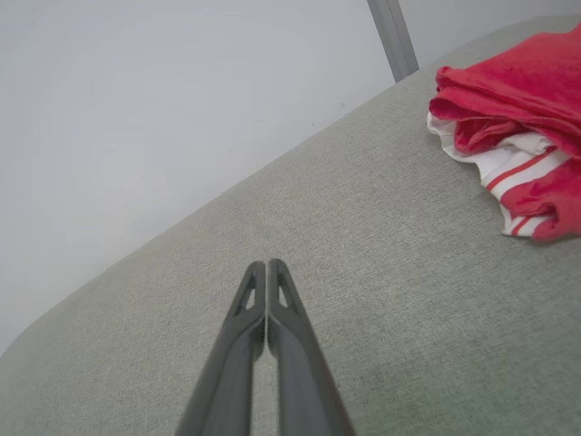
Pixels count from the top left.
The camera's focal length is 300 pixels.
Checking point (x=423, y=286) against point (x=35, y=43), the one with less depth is point (x=423, y=286).
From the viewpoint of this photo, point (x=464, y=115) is 209 mm away.
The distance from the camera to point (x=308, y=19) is 499 mm.
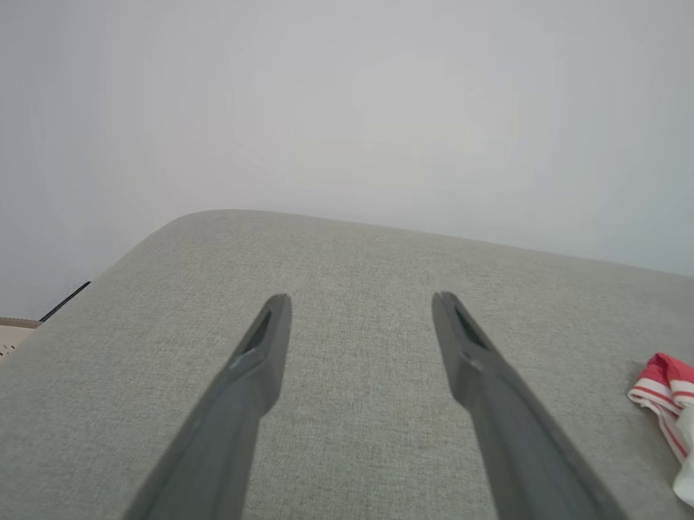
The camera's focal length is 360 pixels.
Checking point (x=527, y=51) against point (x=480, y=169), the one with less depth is point (x=527, y=51).
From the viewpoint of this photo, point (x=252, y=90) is 468 mm away.
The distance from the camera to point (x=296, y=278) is 331 mm.
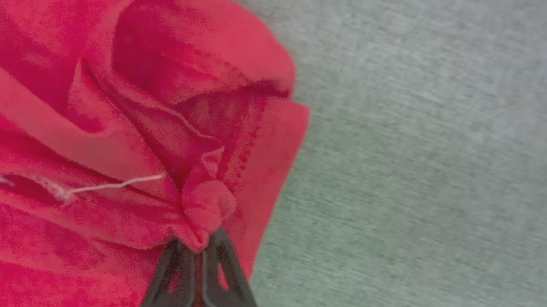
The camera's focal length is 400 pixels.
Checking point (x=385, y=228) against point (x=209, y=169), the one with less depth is point (x=209, y=169).
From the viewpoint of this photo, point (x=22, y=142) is 96 mm away.
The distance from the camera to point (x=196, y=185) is 103 mm.
